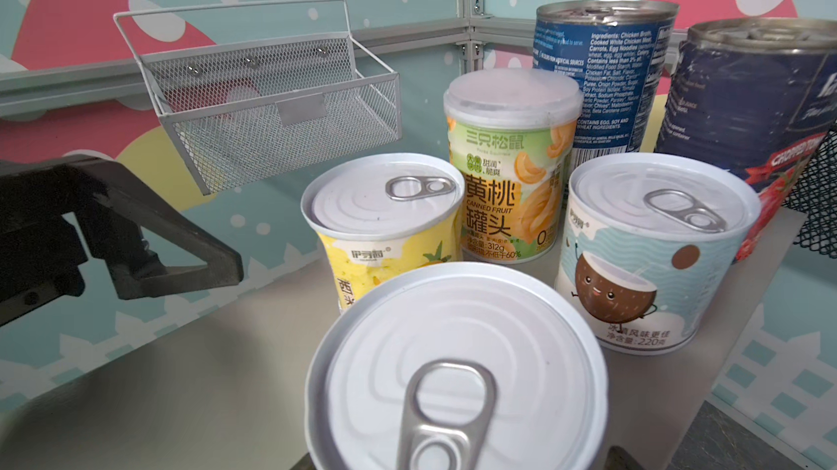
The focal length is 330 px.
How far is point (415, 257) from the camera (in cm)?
14.0
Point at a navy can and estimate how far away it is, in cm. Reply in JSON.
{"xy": [768, 76], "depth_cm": 14.3}
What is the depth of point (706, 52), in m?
0.156
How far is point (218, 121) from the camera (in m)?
0.330
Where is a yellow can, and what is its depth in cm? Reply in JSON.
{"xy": [380, 206], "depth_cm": 14.9}
